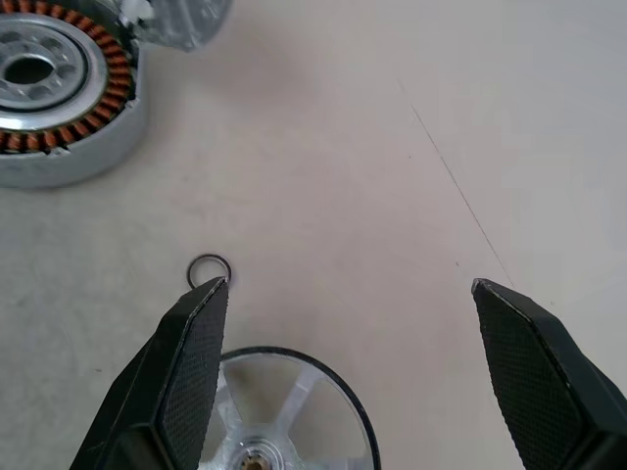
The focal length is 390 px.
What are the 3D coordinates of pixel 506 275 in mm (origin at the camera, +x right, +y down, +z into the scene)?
(108, 23, 210)

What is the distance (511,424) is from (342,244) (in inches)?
4.70

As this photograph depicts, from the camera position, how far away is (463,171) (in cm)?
23.3

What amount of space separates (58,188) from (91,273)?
0.135 ft

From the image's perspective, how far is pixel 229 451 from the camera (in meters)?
0.127

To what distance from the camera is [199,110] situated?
19.5 centimetres

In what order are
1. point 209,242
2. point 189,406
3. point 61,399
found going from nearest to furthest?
point 189,406, point 61,399, point 209,242

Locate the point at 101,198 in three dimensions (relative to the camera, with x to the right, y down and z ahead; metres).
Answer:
(-0.090, -0.016, 0.167)

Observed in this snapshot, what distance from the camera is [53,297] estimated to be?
0.489 feet

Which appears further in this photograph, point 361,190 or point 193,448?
point 361,190

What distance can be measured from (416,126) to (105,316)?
0.196 m

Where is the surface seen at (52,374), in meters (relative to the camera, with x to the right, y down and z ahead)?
(-0.095, 0.052, 0.141)

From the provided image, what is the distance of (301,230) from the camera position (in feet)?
0.620

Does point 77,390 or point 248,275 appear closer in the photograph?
point 77,390

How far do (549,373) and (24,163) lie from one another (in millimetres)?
171

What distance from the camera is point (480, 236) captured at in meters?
0.217

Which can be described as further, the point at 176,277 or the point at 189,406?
the point at 176,277

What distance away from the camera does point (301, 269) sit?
0.592ft

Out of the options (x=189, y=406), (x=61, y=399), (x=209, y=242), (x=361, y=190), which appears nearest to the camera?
(x=189, y=406)

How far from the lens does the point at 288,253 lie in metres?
0.182

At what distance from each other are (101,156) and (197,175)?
4.1 centimetres

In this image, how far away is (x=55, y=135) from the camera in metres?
0.151

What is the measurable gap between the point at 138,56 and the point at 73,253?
8.9 cm
